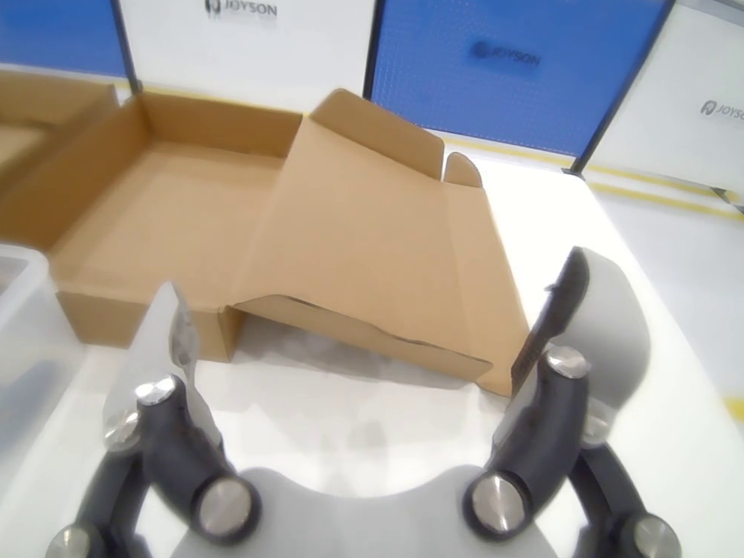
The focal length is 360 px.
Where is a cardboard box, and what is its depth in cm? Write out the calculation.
Pixel: (328, 221)
Opposite edges: (9, 193), (503, 252)
Apparent size = sqrt((503 - 9)**2 + (252 - 193)**2) = 498 px
Actual size ~ 48.9 cm
Depth = focal length * actual size / apparent size = 360 * 48.9 / 498 = 35.3 cm
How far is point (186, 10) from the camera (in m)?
1.998
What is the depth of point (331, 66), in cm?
216.4
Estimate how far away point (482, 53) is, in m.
2.055
